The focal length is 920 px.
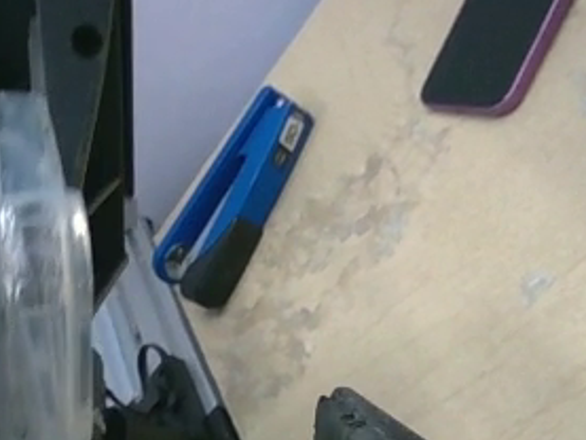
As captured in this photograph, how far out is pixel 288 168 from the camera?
24.54 inches

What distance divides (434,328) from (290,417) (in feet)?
0.337

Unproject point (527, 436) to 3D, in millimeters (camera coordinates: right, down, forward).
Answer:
(95, 90, 395)

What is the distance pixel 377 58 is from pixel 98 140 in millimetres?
384

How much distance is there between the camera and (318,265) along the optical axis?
21.89 inches

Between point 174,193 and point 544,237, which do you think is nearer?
point 544,237

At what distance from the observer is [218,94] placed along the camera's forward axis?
0.739 meters

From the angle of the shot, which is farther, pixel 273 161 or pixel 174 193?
pixel 174 193

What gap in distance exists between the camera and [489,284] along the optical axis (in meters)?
0.450

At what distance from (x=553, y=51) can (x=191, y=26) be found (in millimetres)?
303

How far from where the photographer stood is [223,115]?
2.456ft

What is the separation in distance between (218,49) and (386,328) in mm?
315

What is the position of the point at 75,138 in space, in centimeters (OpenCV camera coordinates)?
(-5.0, -1.9, 20.8)

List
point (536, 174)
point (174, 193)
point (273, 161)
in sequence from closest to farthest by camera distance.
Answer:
point (536, 174), point (273, 161), point (174, 193)

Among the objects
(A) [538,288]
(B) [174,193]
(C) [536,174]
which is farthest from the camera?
(B) [174,193]

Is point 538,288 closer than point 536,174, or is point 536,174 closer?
point 538,288

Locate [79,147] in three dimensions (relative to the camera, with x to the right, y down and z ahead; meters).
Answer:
(-0.049, -0.017, 0.208)

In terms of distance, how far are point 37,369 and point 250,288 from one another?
47.3 centimetres

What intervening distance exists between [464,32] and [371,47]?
9.3 cm

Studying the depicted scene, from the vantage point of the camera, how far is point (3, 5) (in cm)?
22.1

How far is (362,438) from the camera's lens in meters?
0.121

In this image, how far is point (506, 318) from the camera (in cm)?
43.3

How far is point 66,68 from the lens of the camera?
0.213 meters
